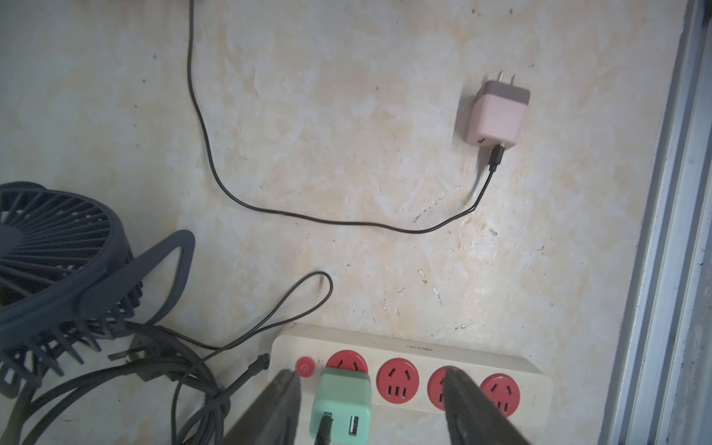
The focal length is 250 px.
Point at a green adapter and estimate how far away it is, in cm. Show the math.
Pixel: (341, 404)
Opposite edges: (313, 402), (371, 411)
Apparent size = √((371 - 313)² + (411 - 402)²) = 59 px
Physical size ≈ 3.9 cm
Distance from the camera = focal length · physical size / apparent size = 250 · 3.9 / 59 = 16.5 cm
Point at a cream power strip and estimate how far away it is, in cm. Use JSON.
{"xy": [424, 349], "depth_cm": 22.8}
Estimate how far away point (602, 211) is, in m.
0.24
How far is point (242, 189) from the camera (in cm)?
22.9
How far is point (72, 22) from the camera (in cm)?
22.0
